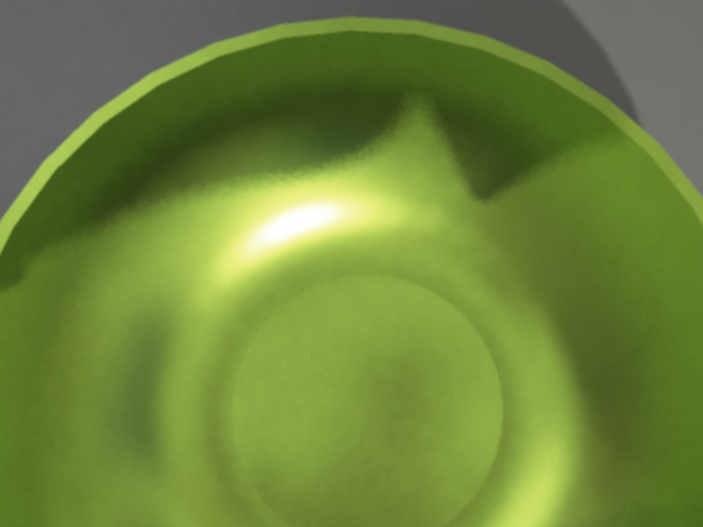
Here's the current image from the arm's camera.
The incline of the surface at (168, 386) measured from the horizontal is 34°.
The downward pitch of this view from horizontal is 80°.
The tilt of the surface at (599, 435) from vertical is 48°.
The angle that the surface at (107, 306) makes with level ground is 51°.
